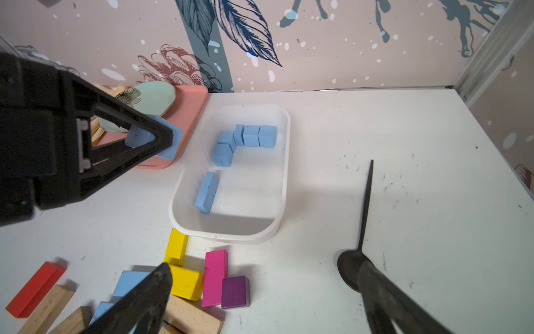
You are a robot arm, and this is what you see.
Question: How far in the gripper's pointing direction does the white plastic bin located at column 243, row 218 lie beyond the fingertips? (Unit: inches) Just the number.
Answer: 6.8

Question: How far in the gripper's pointing direction does the black spoon lie beyond the fingertips? (Unit: inches) Just the number.
Answer: 4.2

Question: need to line the fingers up with the white plastic bin, which way, left or right?
Answer: left

Question: Left or right of the gripper: the black spoon?
Answer: right

